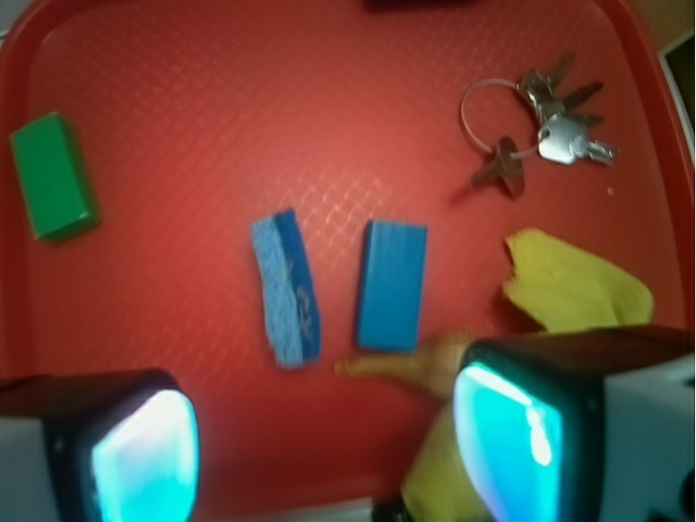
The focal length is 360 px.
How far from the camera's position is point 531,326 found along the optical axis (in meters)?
0.19

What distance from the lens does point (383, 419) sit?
18.0cm

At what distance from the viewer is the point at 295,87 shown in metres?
0.19

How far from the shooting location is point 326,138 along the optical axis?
191mm

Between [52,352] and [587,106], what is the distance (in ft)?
1.09

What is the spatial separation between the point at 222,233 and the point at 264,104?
73 mm

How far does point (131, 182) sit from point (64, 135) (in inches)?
1.55

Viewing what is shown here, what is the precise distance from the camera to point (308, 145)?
190mm

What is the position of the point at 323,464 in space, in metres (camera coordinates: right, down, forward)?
(-0.004, 0.100, 0.177)

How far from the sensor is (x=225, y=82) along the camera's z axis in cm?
19.0

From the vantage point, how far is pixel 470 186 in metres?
0.19

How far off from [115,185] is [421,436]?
0.671 ft

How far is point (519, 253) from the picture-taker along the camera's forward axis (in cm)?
18.8

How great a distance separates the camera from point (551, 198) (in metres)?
0.20

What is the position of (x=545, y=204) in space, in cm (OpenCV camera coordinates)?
(12.1, -3.4, 19.7)

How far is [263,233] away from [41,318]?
12.6 centimetres

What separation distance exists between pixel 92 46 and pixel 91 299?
0.14 meters

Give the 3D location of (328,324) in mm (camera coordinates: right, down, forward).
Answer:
(-1, 30, 183)
